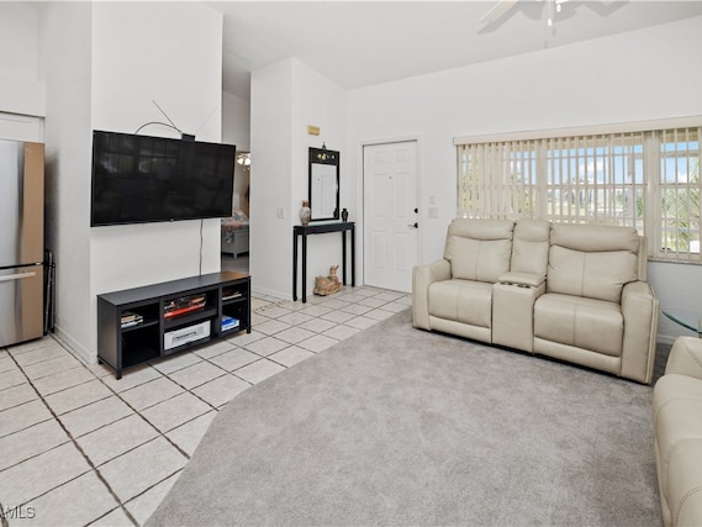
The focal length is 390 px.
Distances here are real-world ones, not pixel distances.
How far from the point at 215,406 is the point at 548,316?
240cm

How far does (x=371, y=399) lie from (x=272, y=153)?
338cm

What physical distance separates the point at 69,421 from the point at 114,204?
4.67 ft

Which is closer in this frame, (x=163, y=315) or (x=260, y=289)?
(x=163, y=315)

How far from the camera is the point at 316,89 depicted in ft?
15.9

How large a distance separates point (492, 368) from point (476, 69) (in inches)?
131

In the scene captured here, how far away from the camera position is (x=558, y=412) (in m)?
2.27

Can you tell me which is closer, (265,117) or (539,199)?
(539,199)

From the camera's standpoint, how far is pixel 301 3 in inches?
127

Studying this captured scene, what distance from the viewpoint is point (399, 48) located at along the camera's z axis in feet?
13.3

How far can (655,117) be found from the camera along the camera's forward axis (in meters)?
3.49

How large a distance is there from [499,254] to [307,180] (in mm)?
2405

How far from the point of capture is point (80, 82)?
2816mm

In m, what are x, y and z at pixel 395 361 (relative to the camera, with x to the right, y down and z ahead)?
(0.34, 0.74, 2.98)

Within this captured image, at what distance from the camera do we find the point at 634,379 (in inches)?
104

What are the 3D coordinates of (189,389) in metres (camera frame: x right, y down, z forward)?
(-1.04, 0.81, 2.49)

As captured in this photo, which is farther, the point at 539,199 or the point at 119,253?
the point at 539,199

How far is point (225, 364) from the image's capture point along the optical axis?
9.44ft

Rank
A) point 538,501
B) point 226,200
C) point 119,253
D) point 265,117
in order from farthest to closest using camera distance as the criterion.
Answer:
point 265,117
point 226,200
point 119,253
point 538,501

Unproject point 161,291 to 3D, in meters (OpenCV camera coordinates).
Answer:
(-1.40, 0.21, 2.83)

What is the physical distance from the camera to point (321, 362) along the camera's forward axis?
9.63 feet

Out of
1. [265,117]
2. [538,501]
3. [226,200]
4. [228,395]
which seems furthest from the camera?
[265,117]

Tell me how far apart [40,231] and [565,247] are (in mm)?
4433
